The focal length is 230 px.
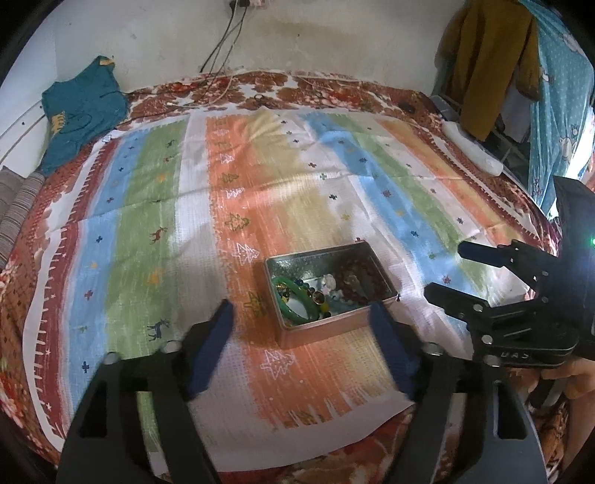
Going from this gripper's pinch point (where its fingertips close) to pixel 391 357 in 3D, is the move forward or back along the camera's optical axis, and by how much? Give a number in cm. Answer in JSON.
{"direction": "back", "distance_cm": 4.8}

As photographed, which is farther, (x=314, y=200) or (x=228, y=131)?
(x=228, y=131)

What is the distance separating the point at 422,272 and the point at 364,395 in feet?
0.775

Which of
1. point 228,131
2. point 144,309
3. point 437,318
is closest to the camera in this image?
point 144,309

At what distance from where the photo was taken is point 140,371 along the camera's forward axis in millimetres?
65

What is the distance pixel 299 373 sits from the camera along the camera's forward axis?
0.757ft

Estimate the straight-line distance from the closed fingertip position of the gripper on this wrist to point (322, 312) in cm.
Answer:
17.1

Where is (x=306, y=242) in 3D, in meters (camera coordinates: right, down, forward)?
(0.007, -0.006, 0.365)

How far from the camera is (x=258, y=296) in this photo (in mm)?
291

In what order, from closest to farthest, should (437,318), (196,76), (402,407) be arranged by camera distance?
(402,407) → (437,318) → (196,76)

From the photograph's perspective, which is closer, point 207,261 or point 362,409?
point 362,409

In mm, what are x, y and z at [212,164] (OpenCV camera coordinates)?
(-195, -176, 449)

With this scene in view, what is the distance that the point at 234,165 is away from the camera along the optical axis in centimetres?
45.9

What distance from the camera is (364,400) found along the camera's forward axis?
0.204m

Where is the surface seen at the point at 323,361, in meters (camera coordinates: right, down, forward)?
(0.026, 0.137, 0.245)

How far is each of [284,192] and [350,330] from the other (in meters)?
0.273

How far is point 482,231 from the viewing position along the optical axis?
47.7cm

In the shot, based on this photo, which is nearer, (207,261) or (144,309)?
(144,309)

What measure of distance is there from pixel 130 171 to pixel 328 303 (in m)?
0.511

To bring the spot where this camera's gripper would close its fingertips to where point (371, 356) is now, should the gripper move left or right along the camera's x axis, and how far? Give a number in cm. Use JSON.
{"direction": "right", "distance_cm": 8.8}

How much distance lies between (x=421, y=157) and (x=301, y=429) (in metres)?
0.808

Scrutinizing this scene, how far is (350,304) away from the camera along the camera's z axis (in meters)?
0.302

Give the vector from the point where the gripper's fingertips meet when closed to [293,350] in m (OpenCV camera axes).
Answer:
(-0.009, 0.090, 0.122)

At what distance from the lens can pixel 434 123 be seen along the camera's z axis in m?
0.922

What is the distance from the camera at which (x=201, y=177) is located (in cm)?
41.9

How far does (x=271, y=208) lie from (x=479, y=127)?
110.5 centimetres

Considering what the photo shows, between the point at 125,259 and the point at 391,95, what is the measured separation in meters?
1.298
